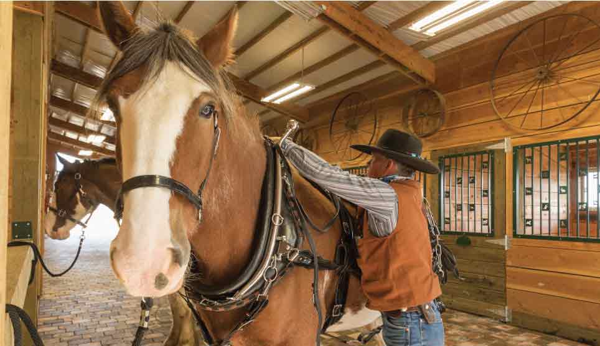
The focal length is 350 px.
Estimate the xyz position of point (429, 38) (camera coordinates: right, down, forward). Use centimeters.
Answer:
(178, -183, 482)

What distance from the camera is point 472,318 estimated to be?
14.5ft

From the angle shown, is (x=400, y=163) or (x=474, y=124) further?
(x=474, y=124)

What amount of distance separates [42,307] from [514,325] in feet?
18.8

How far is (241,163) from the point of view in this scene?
4.05 ft

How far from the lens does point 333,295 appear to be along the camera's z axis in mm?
1513

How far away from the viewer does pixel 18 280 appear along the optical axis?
4.04 feet

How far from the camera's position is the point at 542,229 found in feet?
13.6

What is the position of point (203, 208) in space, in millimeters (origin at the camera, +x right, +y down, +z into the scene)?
(-294, 107, 1071)

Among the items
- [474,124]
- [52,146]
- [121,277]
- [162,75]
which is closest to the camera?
[121,277]

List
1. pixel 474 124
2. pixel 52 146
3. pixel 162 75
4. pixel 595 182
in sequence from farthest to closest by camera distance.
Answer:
pixel 52 146
pixel 595 182
pixel 474 124
pixel 162 75

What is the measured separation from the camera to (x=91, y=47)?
7824 millimetres

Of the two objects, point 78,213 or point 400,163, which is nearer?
point 400,163

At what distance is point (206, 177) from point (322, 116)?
6.62 metres

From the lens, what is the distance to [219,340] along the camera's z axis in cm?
131

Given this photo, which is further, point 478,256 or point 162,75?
point 478,256

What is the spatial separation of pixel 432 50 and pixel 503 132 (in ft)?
5.25

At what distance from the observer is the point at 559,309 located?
12.3 feet

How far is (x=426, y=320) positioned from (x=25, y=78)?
3.20 m

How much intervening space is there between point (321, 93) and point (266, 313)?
253 inches

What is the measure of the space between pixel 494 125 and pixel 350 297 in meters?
3.76

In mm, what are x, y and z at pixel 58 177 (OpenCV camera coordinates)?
(-2610, 44, 3801)

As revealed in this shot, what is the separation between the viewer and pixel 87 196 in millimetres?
3670
